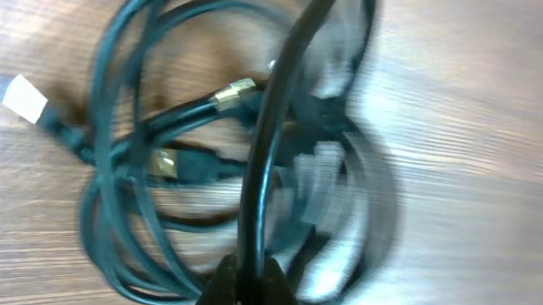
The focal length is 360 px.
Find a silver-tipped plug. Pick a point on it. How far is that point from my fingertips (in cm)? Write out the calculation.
Where the fingertips would meet: at (248, 274), depth ≈ 9.5 cm
Silver-tipped plug: at (22, 98), depth ≈ 13.4 cm
Ahead = object depth - fingertip depth = 13.4 - 9.5 = 3.9 cm
Right of the fingertips ≈ -8.5 cm
Down from the fingertips ≈ -5.2 cm
Total distance = sqrt(ahead^2 + right^2 + down^2) = sqrt(3.9^2 + (-8.5)^2 + (-5.2)^2) = 10.7 cm
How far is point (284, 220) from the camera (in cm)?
19.5
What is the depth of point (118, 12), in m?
0.137
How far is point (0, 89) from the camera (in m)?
0.131
